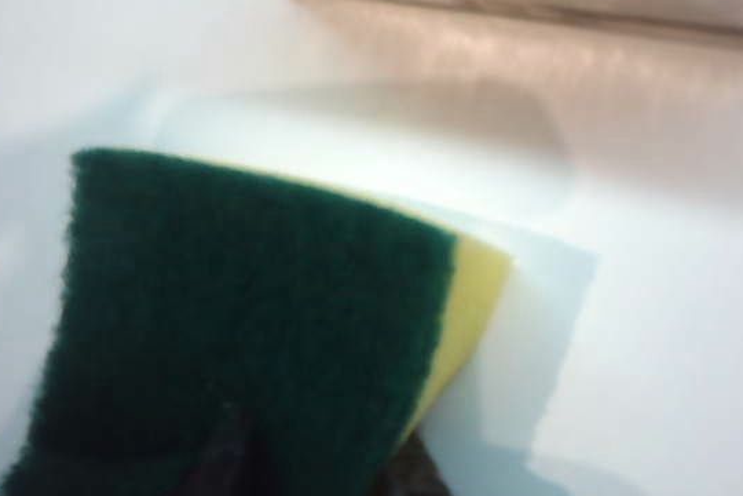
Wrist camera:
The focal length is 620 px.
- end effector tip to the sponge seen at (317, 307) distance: 22 millimeters
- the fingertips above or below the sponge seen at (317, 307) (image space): below
